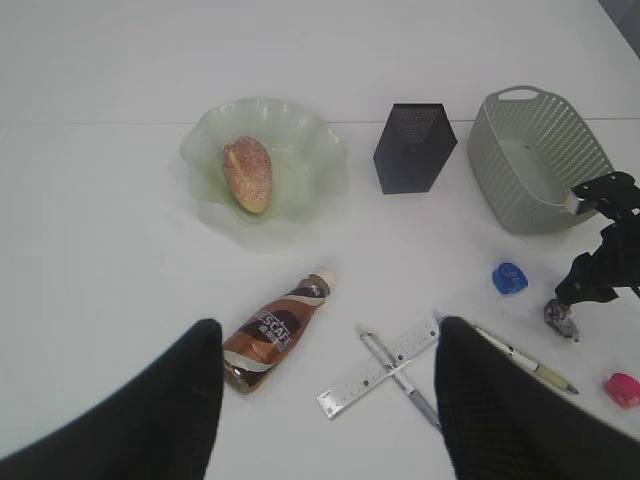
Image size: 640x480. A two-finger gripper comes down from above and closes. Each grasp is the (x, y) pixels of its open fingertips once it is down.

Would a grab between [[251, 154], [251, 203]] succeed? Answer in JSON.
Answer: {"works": false, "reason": "finger_hits_object"}

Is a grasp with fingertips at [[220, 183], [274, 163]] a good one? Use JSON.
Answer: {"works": true}

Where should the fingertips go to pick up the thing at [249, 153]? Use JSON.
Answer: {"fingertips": [[219, 183], [277, 167]]}

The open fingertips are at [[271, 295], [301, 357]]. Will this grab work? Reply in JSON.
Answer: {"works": true}

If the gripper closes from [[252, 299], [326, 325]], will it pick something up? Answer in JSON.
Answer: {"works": true}

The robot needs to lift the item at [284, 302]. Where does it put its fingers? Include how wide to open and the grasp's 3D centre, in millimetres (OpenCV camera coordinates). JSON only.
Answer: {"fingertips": [[259, 302], [309, 345]], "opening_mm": 75, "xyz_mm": [-42, 111, 549]}

